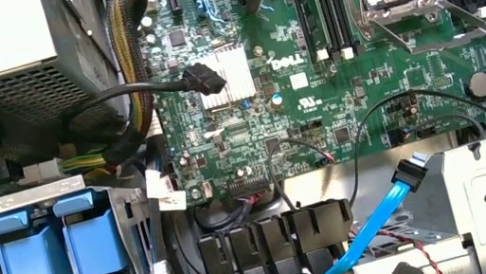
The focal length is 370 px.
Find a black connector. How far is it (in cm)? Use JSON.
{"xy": [202, 80], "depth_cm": 23.7}
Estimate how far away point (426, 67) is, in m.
0.32
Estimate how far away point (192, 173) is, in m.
0.31
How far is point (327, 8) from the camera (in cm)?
29.1
